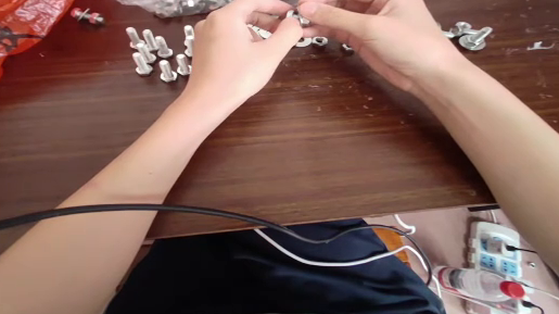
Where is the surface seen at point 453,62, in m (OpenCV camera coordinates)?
(0.104, -0.076, 0.214)

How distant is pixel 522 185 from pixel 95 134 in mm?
281

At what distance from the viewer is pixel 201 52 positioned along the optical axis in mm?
212

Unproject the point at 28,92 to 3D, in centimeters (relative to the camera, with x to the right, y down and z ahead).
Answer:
(-20.5, -6.6, 25.6)

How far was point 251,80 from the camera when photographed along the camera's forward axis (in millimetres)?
210

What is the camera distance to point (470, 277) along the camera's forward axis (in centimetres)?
85.3

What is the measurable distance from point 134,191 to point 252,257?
222mm

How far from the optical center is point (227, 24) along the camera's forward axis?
0.661ft

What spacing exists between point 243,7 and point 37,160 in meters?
0.207

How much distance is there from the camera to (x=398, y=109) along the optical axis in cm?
28.6

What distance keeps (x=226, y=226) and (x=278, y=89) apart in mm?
139

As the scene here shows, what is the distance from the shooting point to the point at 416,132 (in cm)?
28.0

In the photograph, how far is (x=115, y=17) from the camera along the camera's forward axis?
0.300m

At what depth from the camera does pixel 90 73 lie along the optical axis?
269mm

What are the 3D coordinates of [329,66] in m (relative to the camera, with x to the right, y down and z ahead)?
(0.043, -0.103, 0.296)

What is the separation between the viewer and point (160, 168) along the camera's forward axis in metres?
0.197
